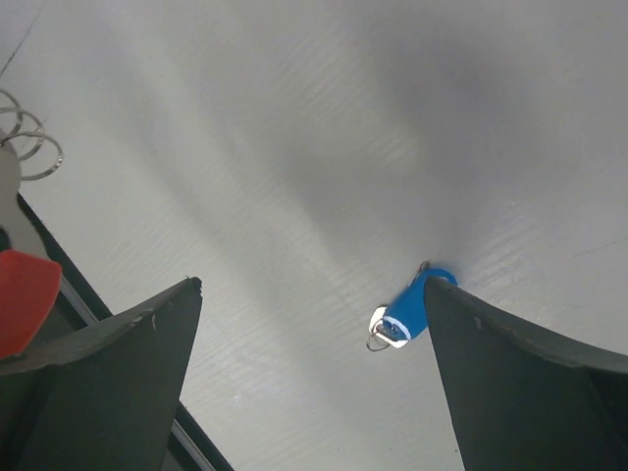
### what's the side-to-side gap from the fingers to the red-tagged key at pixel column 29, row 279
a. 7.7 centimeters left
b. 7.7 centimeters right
a. 7.7 centimeters left

